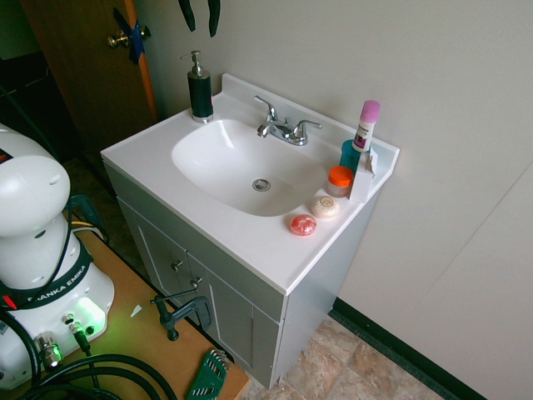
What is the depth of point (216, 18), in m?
0.84
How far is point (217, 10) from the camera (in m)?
0.82
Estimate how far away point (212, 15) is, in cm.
81.8
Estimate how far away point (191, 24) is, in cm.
88.0
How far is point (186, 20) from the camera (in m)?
0.86
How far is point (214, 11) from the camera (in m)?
0.81
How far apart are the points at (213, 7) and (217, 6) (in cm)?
1.6
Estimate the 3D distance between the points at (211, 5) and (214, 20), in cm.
3.6
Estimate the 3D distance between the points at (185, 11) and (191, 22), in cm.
3.5
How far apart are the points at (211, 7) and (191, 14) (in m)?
0.09
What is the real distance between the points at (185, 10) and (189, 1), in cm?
2.4
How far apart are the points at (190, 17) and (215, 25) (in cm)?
7.7
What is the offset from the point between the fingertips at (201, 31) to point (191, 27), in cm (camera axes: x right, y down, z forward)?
-3.0, -1.3, 0.4
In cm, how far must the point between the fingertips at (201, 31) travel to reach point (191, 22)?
3.5
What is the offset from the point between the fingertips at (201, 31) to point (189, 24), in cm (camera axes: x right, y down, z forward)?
-3.2, -1.5, -0.6
